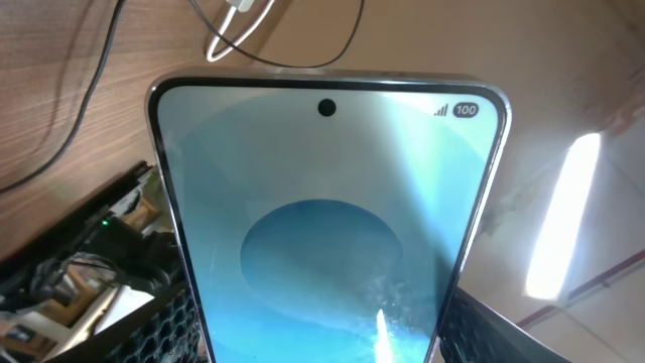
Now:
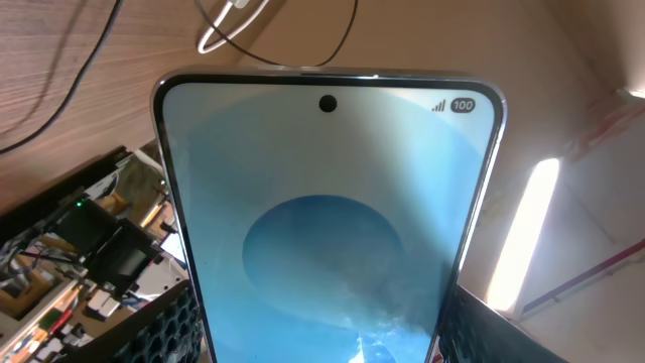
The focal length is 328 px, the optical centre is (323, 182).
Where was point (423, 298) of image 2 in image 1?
moved
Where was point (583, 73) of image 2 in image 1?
[624, 39]
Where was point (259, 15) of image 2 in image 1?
[266, 17]
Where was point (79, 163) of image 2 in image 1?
[101, 183]
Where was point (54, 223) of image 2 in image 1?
[83, 243]
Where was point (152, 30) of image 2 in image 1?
[156, 45]
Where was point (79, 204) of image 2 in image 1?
[104, 222]
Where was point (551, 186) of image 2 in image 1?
[592, 163]
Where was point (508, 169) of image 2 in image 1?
[542, 152]
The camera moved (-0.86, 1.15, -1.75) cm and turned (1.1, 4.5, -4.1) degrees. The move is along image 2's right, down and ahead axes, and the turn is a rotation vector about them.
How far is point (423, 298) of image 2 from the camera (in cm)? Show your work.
Same point in image 1: it moved, so can't triangulate
Depth ≈ 8.6 cm
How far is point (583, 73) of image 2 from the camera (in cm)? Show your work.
Same point in image 1: (624, 39)
Lens distortion: small
Without the rotation = (624, 39) rotated by (-1.1, -4.5, 4.1) degrees = (586, 75)
Disparity in x = 586 − 583 = 3 px, too small to triangulate
Depth ≈ 76.3 cm
